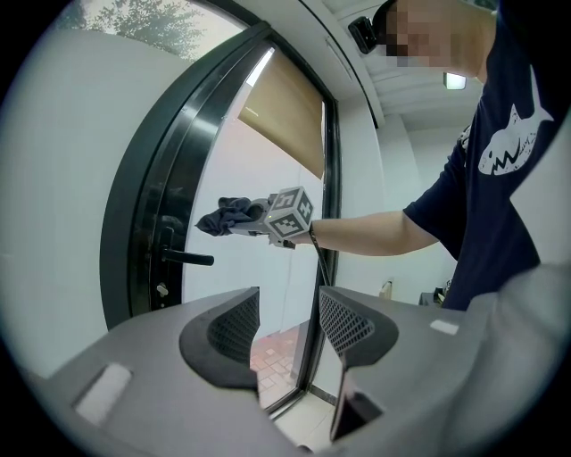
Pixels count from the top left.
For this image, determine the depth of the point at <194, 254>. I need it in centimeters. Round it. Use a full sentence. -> Looking through the camera, the point at <194, 254> is about 25 centimetres away.
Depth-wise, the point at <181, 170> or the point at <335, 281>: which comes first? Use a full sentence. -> Between the point at <181, 170> and the point at <335, 281>, the one more in the foreground is the point at <181, 170>.
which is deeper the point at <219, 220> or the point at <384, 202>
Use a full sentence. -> For the point at <219, 220> versus the point at <384, 202>, the deeper object is the point at <384, 202>.
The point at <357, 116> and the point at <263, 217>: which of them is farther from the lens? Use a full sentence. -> Between the point at <357, 116> and the point at <263, 217>, the more distant from the lens is the point at <357, 116>.
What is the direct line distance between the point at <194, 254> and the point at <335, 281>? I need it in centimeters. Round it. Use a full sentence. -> In the real scene, the point at <194, 254> and the point at <335, 281> are separated by 79 centimetres, point to point.
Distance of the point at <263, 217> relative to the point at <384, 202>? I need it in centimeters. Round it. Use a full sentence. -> In the real scene, the point at <384, 202> and the point at <263, 217> are separated by 76 centimetres, point to point.
